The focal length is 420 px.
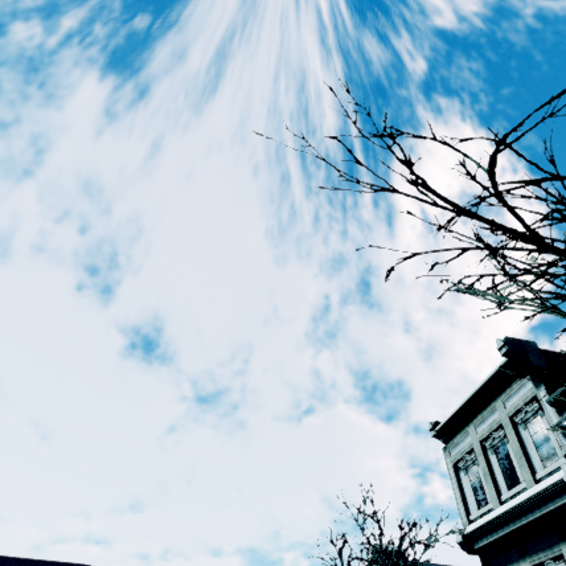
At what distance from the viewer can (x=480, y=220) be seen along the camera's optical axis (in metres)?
4.35

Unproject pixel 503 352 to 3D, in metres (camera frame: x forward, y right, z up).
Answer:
(13.01, 6.59, -2.23)

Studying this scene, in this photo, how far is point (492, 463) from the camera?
1343cm

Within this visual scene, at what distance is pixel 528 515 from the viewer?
37.0ft

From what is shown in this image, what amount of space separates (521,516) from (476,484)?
96.6 inches

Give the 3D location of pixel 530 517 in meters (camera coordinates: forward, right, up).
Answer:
(11.16, 6.71, -6.45)

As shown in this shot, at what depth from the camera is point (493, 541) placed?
12.2 m

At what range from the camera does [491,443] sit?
13.6 meters

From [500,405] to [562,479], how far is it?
10.6 ft

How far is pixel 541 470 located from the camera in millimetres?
11528

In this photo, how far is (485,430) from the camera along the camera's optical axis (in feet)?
45.4

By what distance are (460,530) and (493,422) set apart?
3.74 meters

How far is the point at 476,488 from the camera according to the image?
13.8 m

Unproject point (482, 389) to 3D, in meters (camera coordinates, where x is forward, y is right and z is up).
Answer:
(14.20, 6.60, -3.69)

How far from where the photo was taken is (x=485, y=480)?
13241 mm

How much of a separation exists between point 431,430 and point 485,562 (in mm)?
4733
